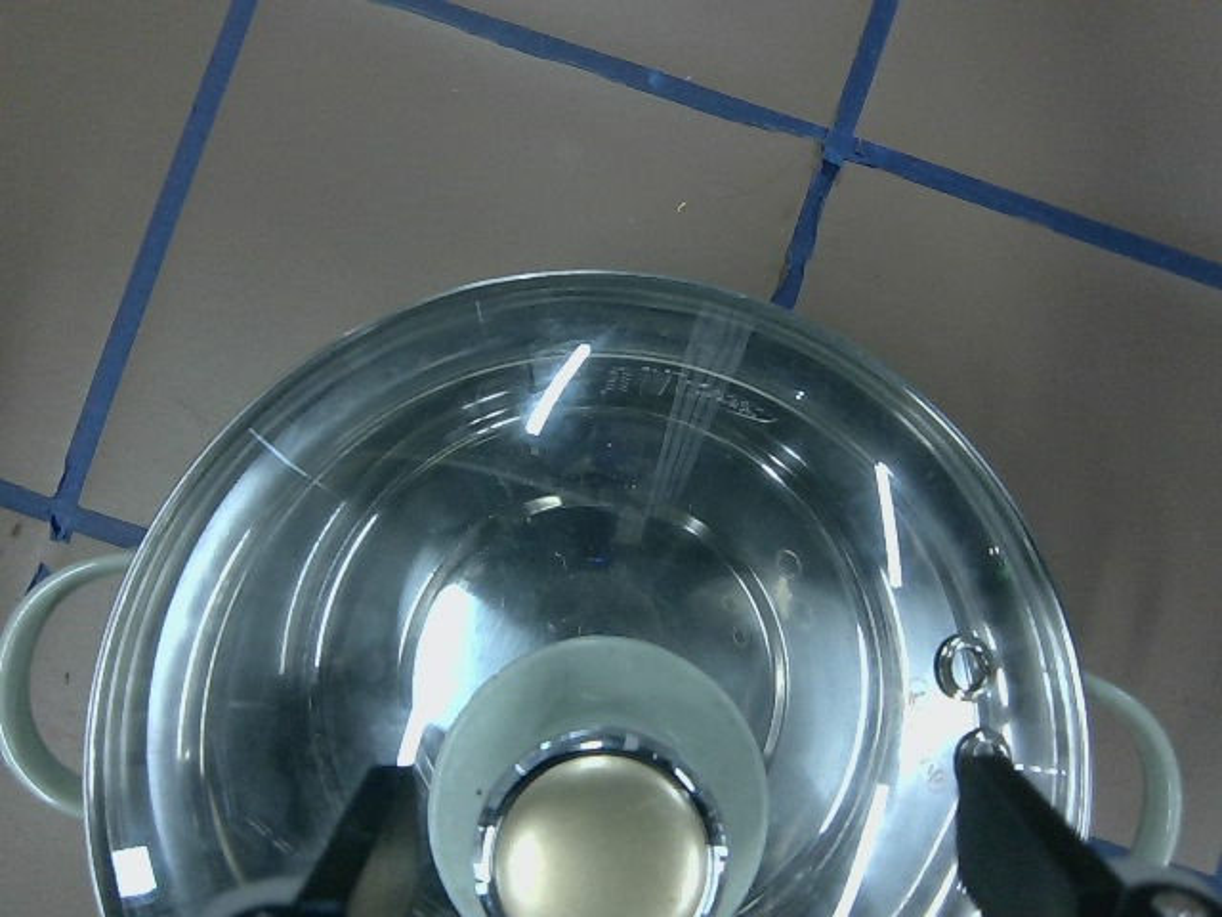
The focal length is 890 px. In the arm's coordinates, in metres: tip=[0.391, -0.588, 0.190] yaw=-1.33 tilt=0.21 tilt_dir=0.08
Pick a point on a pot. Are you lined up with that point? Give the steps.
Pot: pixel (308, 635)
Spot straight below the gripper: (680, 778)
Error right in the image ≈ -0.099 m
Error up in the image ≈ 0.018 m
Image right, in the arm's axes = (cos(yaw), sin(yaw)) = (cos(-1.33), sin(-1.33)) = (0.238, -0.971)
Image up, in the arm's axes = (-sin(yaw), cos(yaw)) = (0.971, 0.238)
Move = error right · image right + error up · image up = -0.099 · (0.238, -0.971) + 0.018 · (0.971, 0.238) = (-0.006, 0.100) m
Target = tip + move = (0.391, -0.588) + (-0.006, 0.100) = (0.385, -0.488) m
Length of the move = √((-0.006)² + 0.100²) = 0.100 m
Lined up (within 0.02 m)? 0.100 ≥ 0.02, so no
